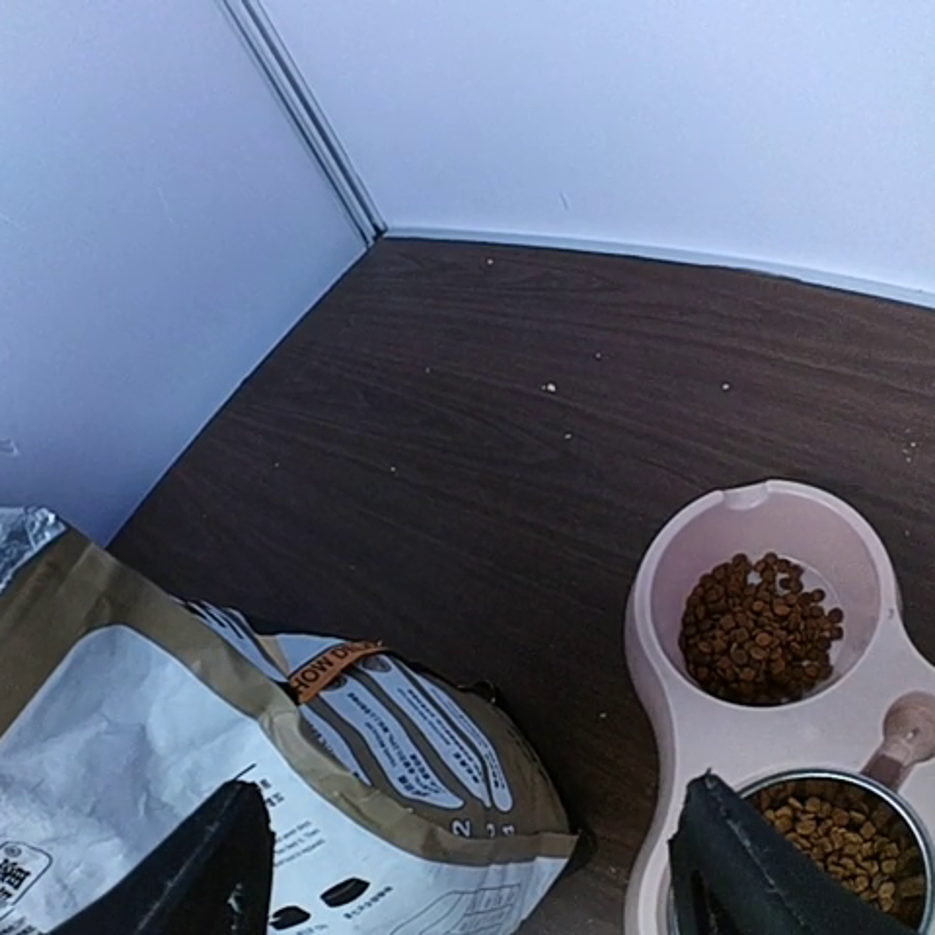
How far left or right of the fingertips is the pink double bowl at x=889, y=725, in m? Tell me briefly.
=> Estimate: 0.193 metres right.
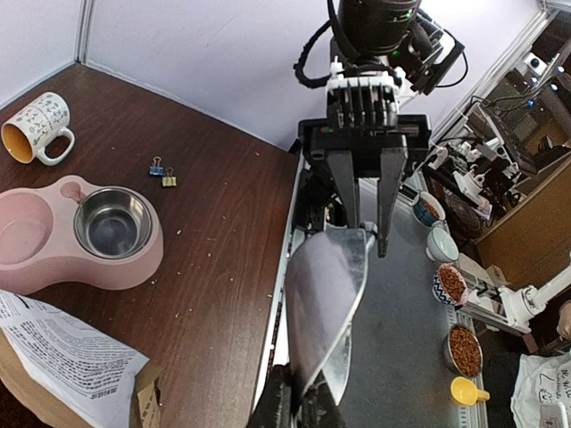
How far left or right of the fingertips is the pink double bowl at x=76, y=231, in m? Tell me briefly.
=> Estimate: 0.302 metres left.
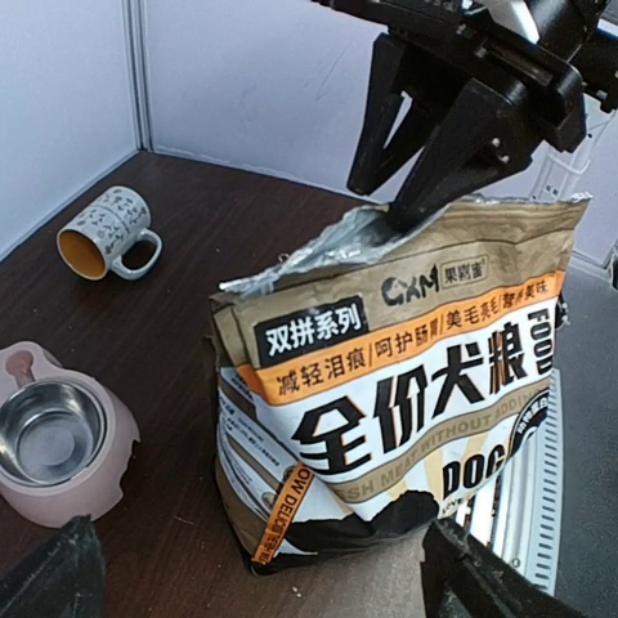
How far left or right of the fingertips is the pink double bowl at x=17, y=424, in m? Tell me briefly.
=> Estimate: 0.249 metres left.
